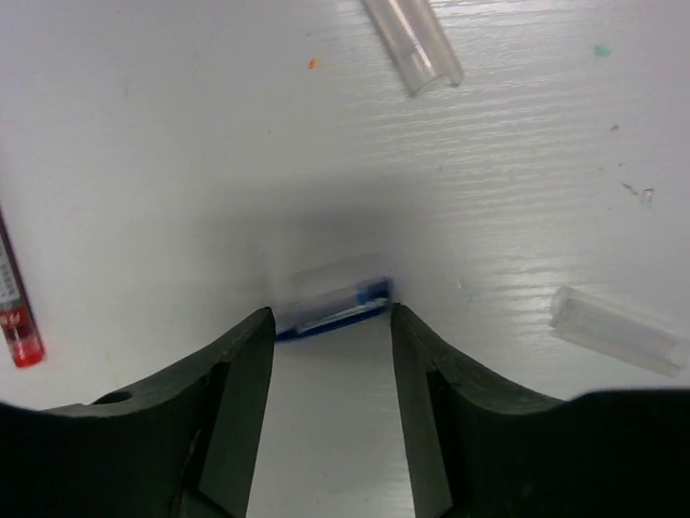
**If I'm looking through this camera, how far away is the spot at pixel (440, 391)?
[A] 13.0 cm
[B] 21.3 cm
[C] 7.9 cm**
C

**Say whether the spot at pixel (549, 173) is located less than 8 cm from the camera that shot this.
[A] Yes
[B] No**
B

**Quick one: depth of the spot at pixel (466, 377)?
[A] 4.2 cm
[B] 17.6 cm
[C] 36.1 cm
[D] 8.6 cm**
D

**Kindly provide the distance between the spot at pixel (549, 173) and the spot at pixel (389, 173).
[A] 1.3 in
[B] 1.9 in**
B

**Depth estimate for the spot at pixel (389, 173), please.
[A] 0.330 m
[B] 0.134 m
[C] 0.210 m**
B

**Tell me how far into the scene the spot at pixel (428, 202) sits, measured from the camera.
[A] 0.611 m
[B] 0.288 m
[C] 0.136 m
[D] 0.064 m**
C

